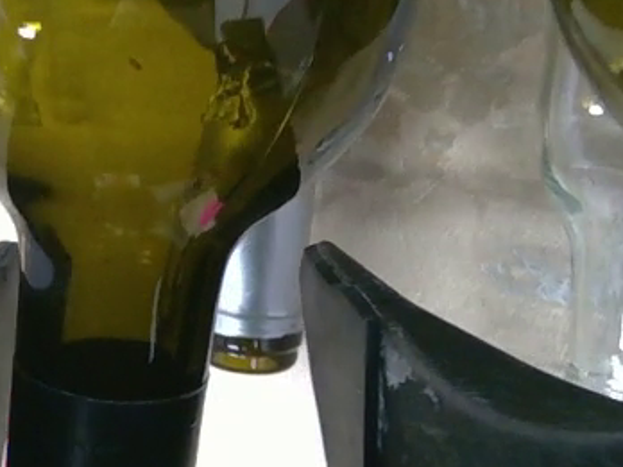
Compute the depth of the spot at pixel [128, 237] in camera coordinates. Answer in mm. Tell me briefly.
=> Close to 98 millimeters.
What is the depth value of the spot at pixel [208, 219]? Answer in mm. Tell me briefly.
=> Roughly 101 millimeters from the viewpoint.
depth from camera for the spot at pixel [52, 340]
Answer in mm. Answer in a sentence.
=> The depth is 104 millimeters.
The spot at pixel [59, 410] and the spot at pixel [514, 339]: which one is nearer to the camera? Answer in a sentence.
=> The spot at pixel [59, 410] sits closer.
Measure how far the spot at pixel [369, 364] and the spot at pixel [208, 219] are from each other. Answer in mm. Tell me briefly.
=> Looks like 27 millimeters.
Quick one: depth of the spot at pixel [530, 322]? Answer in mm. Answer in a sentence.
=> The spot at pixel [530, 322] sits about 239 millimeters away.
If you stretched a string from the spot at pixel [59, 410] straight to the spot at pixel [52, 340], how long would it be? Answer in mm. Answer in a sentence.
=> It's about 10 millimeters.
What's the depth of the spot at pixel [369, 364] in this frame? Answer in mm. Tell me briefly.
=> 103 millimeters or so.
